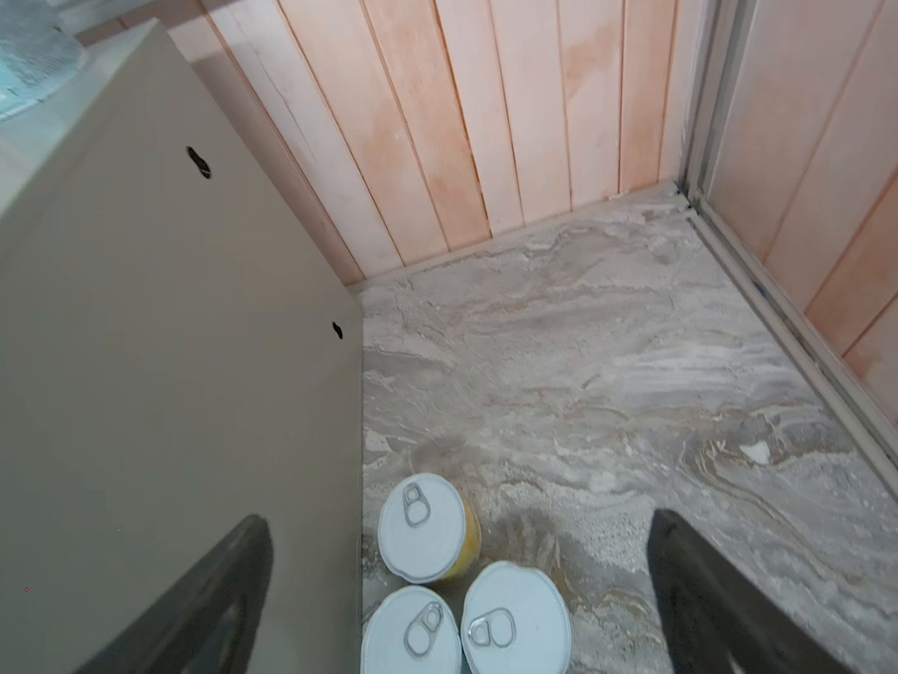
Relative to the gripper, how far over to the left or right is the yellow can seen at (431, 535)?

0.6in left

How much reach is still needed along the approach axis to get level with the yellow can seen at (431, 535)?

6.1in

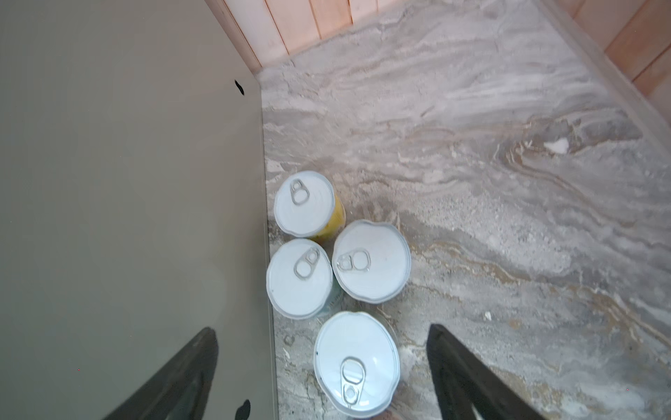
Relative to the gripper, how far over to the left or right is the plain-lidded tin seen at (371, 261)?

2.1in right

How much reach is still needed along the approach axis to get level with the plain-lidded tin seen at (371, 261)?

4.7in

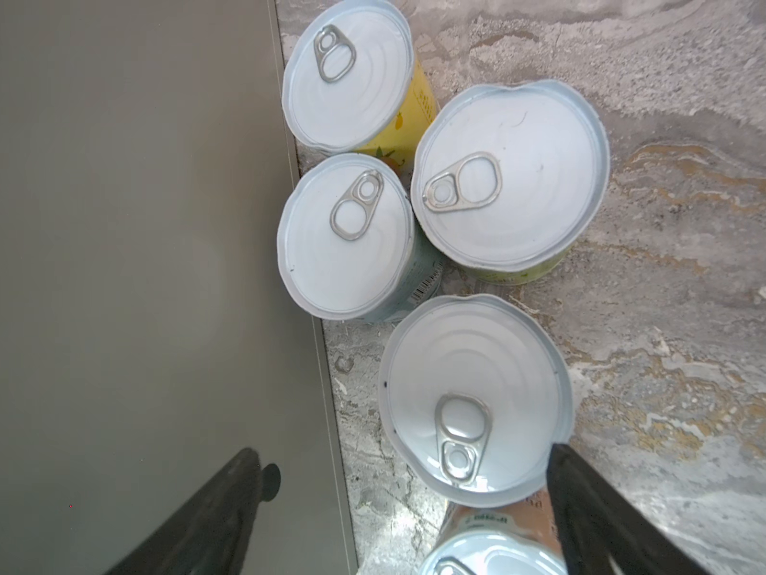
Relative to the gripper, how far over to the left or right is the plain-lidded tin seen at (513, 154)?

1.9in right

How much reach is still needed along the approach axis to get level with the plain-lidded tin seen at (513, 154)?

2.9in

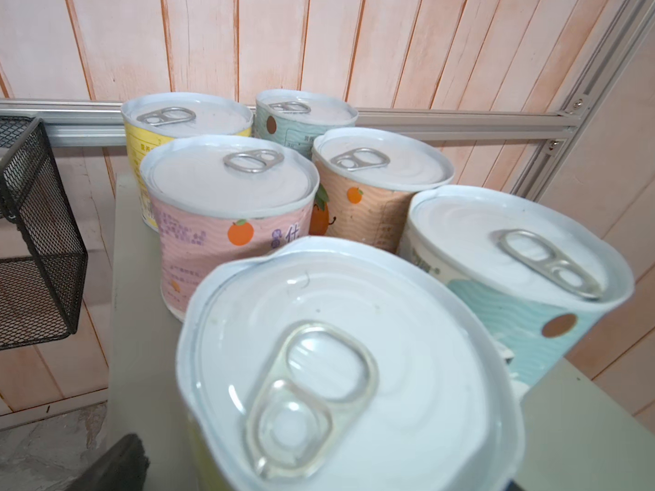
Relative to the gripper, how far over to the left or right is the white-lidded tin seen at (342, 377)?

0.5in right

How much reach is still needed along the approach axis to get level with the pale-lidded tin seen at (232, 188)?

2.5in

